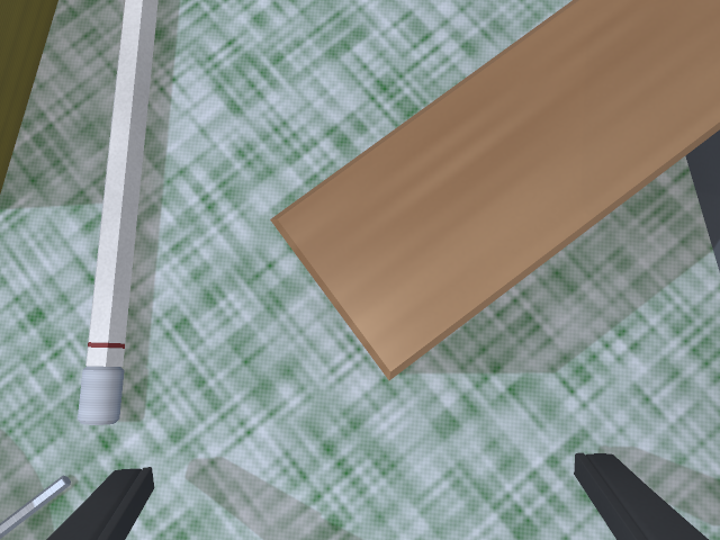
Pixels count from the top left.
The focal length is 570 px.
how far away is the spot at 710,475 from the camera in this shot
Answer in metres. Use a full sentence.
From the look of it, the spot at 710,475 is 0.136 meters from the camera.
distance the block seen at 507,169 and the spot at 47,165
Answer in metres. Use a full sentence.
A straight line from the block seen at 507,169 to the spot at 47,165 would be 0.126 meters long.
is the spot at 542,446 further away than 0.081 meters from cam
Reply YES or NO.
YES
How far is the block seen at 507,169 from where the picture was taken in metres? Use a full sentence.
The block seen at 507,169 lies at roughly 0.096 meters from the camera.
What's the depth of the spot at 659,83 in this frame in metres? Use a full sentence.
The z-distance from the camera to the spot at 659,83 is 0.097 meters.
Where along the depth axis is the pencil seen at 118,218, counting from the camera in metres? Use a full sentence.
Seen from the camera, the pencil seen at 118,218 lies at a depth of 0.143 meters.
